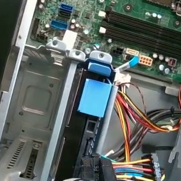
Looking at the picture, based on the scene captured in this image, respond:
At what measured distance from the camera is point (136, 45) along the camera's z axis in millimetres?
317

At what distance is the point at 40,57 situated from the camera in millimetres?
278

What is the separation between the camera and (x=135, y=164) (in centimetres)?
18.5

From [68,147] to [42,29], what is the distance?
0.600 feet

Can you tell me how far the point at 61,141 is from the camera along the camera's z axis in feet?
0.582

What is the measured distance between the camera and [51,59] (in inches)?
10.31

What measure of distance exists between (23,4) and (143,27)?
20.4 centimetres

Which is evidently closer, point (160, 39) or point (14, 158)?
point (14, 158)

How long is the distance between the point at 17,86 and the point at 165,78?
213 mm

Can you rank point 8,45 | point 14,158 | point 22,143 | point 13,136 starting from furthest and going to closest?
point 13,136, point 22,143, point 14,158, point 8,45

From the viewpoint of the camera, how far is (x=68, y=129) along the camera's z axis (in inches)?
6.97

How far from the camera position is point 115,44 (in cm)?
31.5

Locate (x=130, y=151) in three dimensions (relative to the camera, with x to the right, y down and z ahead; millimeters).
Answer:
(48, 73, 279)

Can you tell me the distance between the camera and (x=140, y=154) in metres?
0.347

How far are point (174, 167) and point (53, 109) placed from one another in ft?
0.644

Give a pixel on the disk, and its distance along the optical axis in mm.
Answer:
(95, 96), 173 mm

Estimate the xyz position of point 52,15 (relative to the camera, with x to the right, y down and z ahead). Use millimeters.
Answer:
(-51, -101, 302)

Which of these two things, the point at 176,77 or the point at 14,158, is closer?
the point at 14,158
